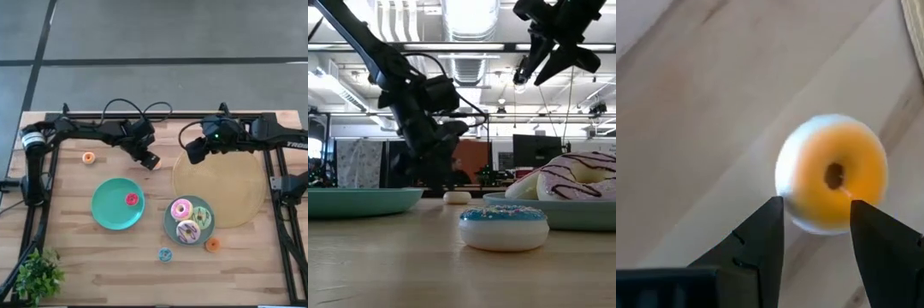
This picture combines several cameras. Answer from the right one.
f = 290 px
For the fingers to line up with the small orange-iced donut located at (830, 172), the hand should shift 0.5 centimetres right.
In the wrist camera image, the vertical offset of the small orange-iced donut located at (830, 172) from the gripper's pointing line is 0.9 centimetres up.
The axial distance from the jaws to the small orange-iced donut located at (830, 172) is 1.6 centimetres.
